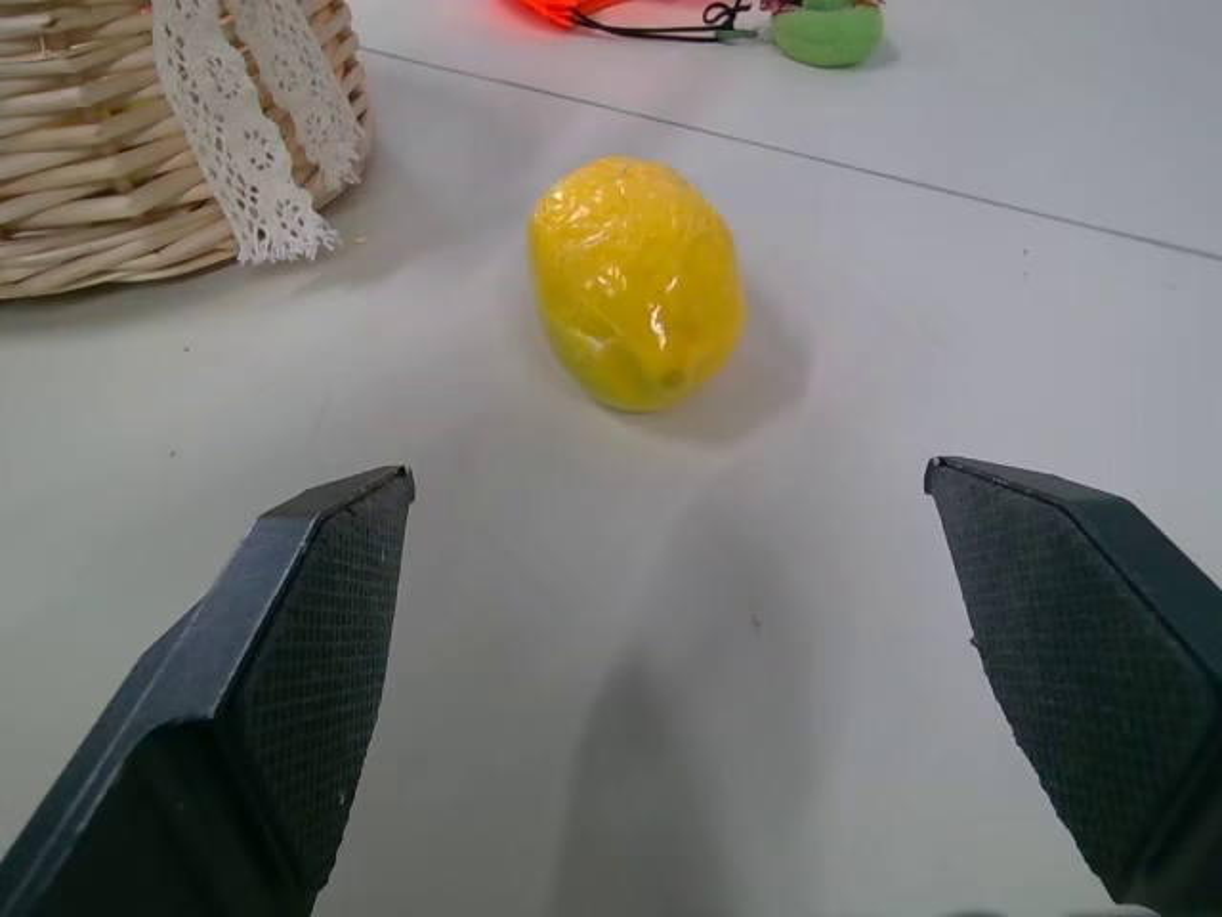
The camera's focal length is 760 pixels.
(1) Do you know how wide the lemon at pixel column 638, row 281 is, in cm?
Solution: 5.0 centimeters
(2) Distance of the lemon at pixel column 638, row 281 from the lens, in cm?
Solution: 17.2 centimeters
